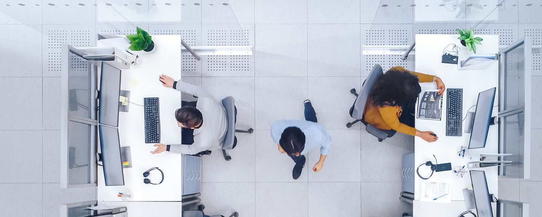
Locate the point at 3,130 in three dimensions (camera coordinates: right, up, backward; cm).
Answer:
(-310, -26, -310)

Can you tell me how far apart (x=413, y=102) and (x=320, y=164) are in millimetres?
995

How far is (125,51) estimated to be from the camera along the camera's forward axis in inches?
99.0

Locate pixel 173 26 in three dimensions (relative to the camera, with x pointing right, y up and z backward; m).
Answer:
(-1.11, 0.93, -3.03)

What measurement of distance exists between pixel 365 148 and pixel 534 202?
193 cm

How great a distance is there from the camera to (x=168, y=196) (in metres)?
2.41

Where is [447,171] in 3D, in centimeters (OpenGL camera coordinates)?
(156, -56, -237)

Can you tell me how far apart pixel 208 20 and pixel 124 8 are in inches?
34.3

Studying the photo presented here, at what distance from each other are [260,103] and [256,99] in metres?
0.07

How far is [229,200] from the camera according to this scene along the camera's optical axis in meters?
3.09

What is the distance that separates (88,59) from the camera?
7.14 ft

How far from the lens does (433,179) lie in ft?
7.75

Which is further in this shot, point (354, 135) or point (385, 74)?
point (354, 135)

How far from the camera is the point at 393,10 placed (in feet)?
9.53

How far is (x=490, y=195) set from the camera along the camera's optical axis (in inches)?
90.2

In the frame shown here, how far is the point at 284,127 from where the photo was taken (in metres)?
2.20

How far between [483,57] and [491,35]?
16.7 inches

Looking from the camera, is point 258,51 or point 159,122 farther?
point 258,51

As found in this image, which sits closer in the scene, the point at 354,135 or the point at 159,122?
the point at 159,122

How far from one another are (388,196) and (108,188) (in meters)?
2.88

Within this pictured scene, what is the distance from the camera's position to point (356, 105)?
220 cm
